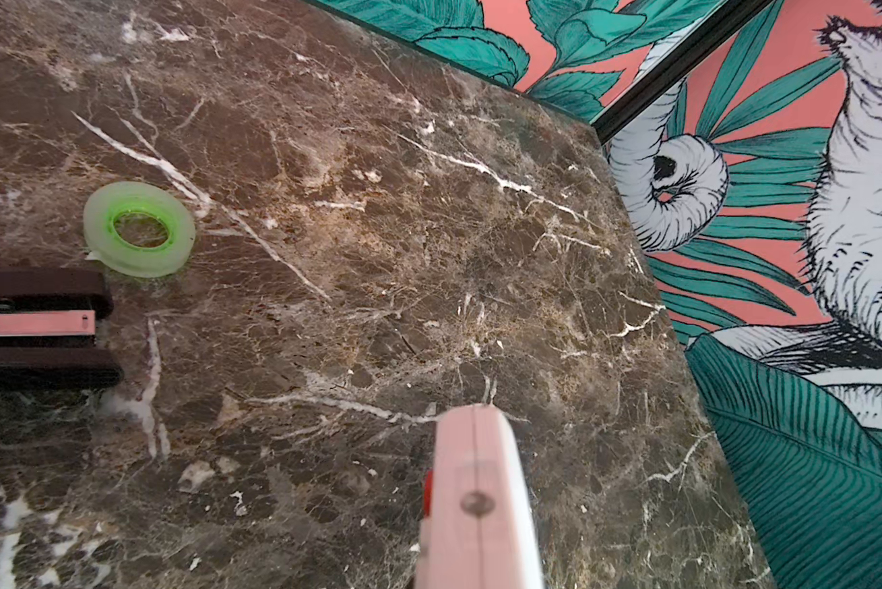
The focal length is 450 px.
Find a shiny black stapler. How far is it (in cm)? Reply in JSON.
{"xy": [15, 366], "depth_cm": 18.7}
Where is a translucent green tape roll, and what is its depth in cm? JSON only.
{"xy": [139, 229], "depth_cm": 25.4}
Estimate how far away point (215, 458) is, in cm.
24.7
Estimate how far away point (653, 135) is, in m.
0.740
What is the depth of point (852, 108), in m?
0.557
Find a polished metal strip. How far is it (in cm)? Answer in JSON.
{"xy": [6, 327], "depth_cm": 19.6}
